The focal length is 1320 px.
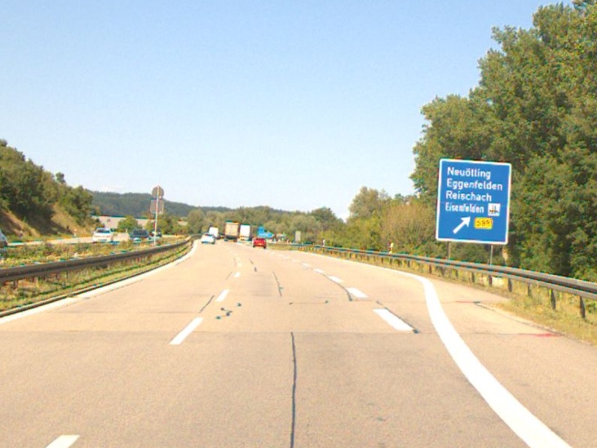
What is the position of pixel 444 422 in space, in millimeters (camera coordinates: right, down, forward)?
(1225, 1586, 11010)

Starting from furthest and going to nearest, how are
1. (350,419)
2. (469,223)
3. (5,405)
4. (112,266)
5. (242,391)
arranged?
1. (469,223)
2. (112,266)
3. (242,391)
4. (5,405)
5. (350,419)

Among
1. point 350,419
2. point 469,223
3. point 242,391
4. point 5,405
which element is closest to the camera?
point 350,419

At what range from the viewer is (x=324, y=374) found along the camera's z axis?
14.8m

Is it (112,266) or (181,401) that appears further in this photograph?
(112,266)

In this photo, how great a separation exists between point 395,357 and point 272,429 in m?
6.60

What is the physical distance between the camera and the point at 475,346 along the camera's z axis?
18820mm

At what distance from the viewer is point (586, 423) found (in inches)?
432

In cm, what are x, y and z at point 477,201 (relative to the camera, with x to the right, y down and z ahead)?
(867, -100, 6357)

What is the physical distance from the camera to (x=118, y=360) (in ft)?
54.7

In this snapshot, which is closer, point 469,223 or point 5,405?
point 5,405

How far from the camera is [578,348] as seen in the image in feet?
60.7

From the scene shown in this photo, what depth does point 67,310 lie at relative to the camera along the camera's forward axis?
90.1ft

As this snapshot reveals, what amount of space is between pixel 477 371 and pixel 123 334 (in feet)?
24.3

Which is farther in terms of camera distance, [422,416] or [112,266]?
[112,266]

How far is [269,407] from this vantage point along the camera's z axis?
476 inches

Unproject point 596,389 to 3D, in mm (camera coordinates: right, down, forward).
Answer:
(3049, 1615, 13344)

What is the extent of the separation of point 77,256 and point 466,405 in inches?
1195

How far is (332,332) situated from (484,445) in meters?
11.0

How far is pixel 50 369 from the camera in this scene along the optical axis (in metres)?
15.4

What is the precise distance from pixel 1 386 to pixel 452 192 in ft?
168

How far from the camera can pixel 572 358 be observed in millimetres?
16909

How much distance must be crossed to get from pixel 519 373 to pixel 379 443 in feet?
17.5
